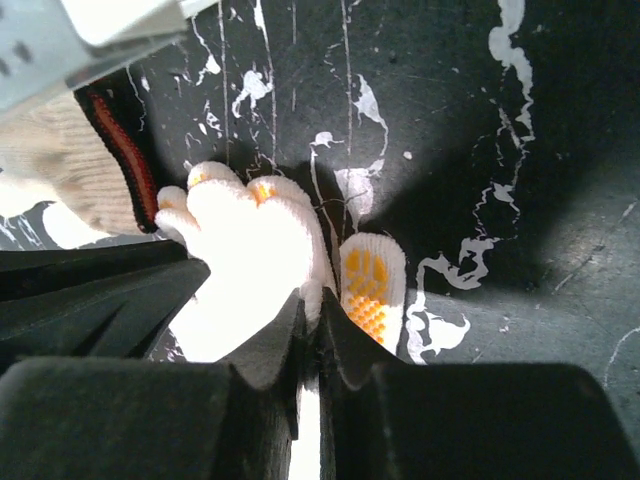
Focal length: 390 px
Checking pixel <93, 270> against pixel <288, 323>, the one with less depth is pixel <288, 323>.
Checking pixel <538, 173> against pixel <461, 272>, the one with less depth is pixel <538, 173>.
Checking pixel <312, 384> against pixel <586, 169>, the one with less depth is pixel <586, 169>.
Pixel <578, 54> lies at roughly 83 mm from the camera.
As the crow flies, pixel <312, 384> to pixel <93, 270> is 105 mm.
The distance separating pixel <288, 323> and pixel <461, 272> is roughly 60 mm.
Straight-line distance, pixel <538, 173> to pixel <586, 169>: 10 mm.
